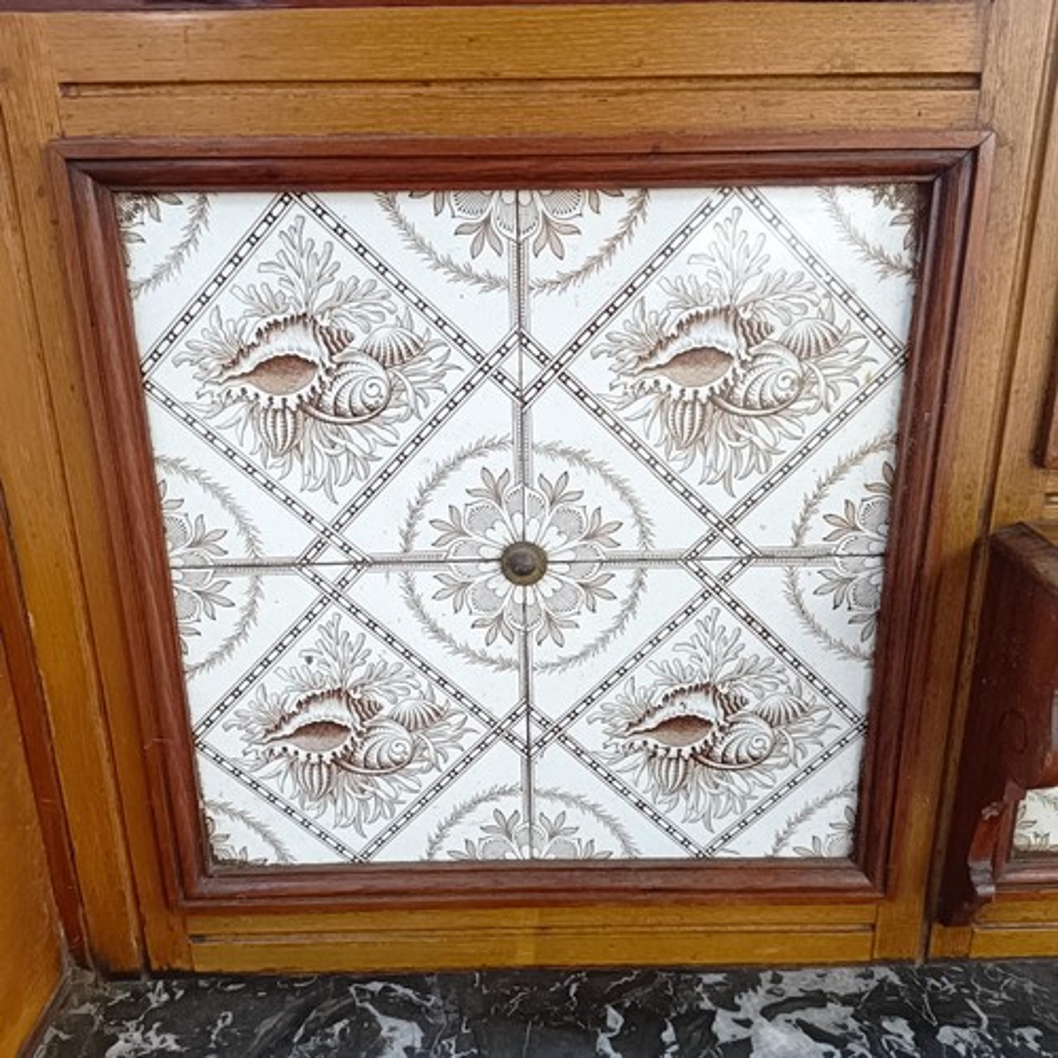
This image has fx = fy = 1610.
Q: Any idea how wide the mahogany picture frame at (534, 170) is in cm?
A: 33.4
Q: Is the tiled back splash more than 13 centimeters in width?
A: Yes
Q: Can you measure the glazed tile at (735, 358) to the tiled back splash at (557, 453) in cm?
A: 8.2
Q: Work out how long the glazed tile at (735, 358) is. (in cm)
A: 15.3
